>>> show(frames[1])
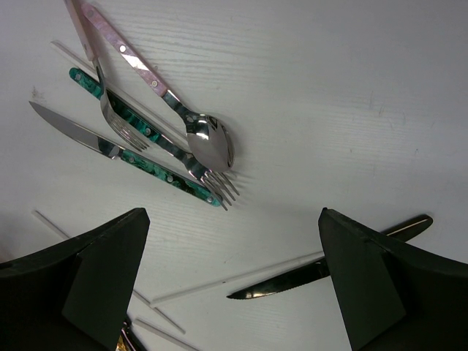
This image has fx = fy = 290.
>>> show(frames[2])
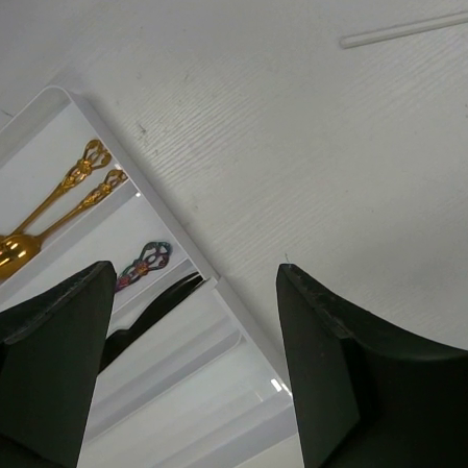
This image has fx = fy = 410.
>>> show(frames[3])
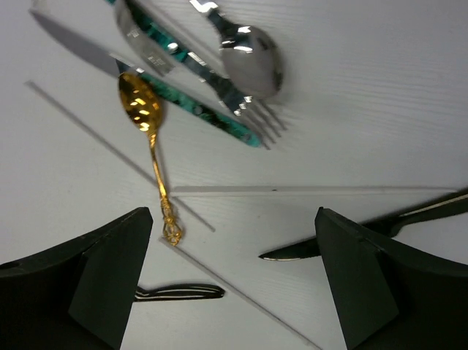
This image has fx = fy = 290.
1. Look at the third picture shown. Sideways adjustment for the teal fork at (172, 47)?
4.7 centimetres left
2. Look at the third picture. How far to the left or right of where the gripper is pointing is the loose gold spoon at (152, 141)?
7.2 centimetres left
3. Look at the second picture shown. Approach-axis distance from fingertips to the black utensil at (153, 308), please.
9.3 centimetres
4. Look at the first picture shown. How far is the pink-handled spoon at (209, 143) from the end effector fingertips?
12.5 centimetres
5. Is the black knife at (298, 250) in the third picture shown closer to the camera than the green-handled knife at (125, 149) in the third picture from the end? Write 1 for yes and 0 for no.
1
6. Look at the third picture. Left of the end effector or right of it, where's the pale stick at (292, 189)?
right
